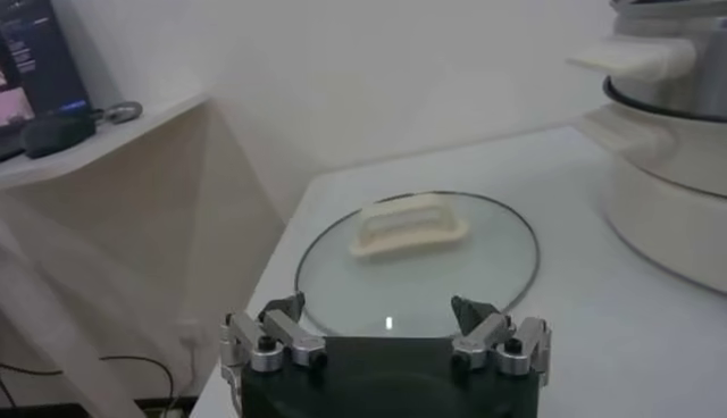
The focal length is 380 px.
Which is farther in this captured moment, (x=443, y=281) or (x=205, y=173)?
(x=205, y=173)

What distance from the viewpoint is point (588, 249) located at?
361mm

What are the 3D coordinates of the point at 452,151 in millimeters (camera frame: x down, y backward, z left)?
(-111, -658, -156)

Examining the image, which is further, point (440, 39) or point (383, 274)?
point (440, 39)

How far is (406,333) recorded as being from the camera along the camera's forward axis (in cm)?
33.3

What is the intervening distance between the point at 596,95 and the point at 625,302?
44.7 cm

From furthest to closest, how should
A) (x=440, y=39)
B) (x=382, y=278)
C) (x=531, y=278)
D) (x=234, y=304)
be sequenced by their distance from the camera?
(x=234, y=304) → (x=440, y=39) → (x=382, y=278) → (x=531, y=278)

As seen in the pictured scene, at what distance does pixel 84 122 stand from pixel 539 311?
0.60m

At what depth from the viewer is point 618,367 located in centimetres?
25.8

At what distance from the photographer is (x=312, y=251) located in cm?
48.2

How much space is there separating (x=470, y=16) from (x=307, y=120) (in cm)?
32.0

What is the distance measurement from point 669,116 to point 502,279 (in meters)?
0.18

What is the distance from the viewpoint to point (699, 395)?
23.3 cm

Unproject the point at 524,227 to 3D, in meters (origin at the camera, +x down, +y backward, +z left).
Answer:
(0.014, -0.417, -0.179)

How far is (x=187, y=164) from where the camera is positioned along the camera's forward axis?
0.76 metres

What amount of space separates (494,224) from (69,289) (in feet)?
3.57

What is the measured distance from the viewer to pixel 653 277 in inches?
12.20

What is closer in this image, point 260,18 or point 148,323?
point 260,18

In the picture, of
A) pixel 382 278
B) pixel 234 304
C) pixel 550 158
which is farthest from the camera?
pixel 234 304

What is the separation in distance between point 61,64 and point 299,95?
0.43 m

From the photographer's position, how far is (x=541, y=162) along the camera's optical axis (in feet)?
1.79

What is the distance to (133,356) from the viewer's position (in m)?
1.08

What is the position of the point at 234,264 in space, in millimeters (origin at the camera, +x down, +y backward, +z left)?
(113, -870, 300)
